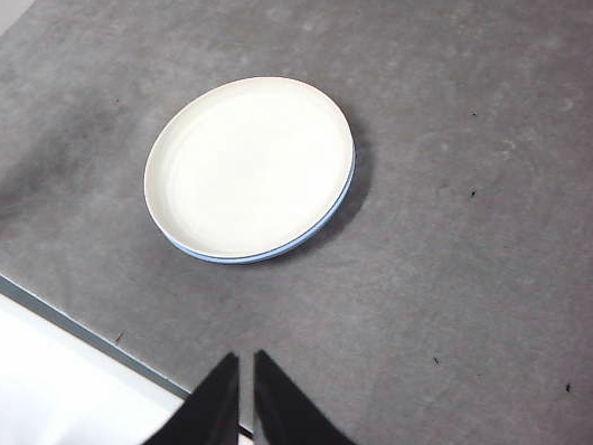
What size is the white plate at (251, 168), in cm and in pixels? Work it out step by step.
Real span: about 20.1 cm
Edge pixels: (153, 218), (346, 122)
Apparent span = sqrt((346 - 153)^2 + (218 - 122)^2) = 216 px
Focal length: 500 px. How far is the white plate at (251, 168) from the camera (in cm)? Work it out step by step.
Distance from the camera = focal length * real span / apparent span = 500 * 20.1 / 216 = 46.5 cm
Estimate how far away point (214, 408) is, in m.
0.092
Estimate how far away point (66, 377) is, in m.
0.448
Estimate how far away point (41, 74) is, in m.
0.718
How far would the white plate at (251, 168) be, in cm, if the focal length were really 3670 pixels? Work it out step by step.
Distance from the camera = focal length * real span / apparent span = 3670 * 20.1 / 216 = 341.5 cm
